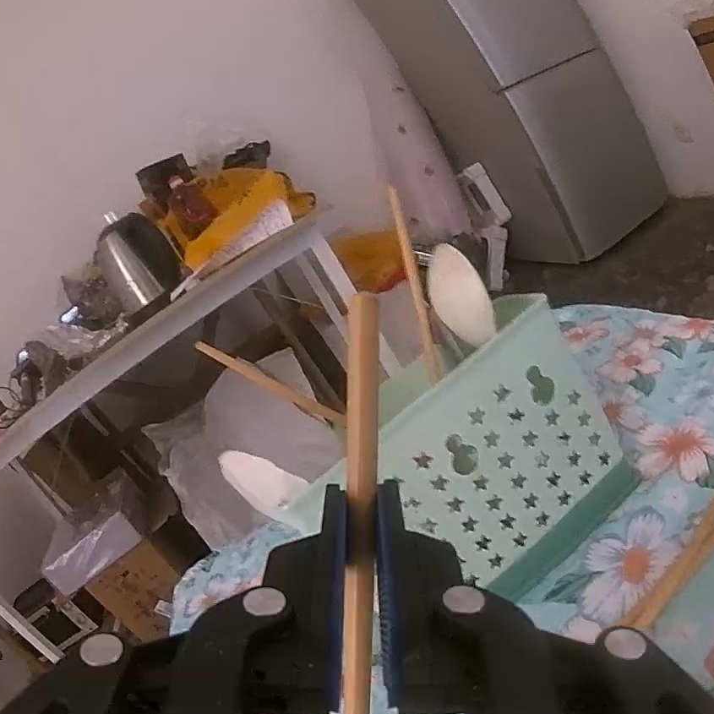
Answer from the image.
Moving sideways, through which edge could the mint green basket at pixel (504, 450) leave the frame only after the longer trip: left or right? Return JSON.

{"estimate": "left"}

The mint green basket at pixel (504, 450) sits toward which compass direction, west or east, if this photo was taken with the camera level and looking north? Return JSON.

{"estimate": "east"}

